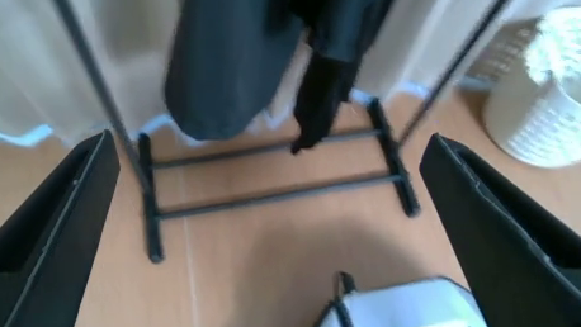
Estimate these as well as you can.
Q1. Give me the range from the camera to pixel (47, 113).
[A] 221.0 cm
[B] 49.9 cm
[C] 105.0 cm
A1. C

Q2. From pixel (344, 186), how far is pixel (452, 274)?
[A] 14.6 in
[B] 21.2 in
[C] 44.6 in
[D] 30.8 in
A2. A

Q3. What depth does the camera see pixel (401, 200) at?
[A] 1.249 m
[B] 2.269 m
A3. A

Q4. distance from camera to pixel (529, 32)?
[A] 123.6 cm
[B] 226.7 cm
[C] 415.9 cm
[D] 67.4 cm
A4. A

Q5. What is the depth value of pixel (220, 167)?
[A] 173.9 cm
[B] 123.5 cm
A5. B

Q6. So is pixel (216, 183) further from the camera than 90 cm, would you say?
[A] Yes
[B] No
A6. A

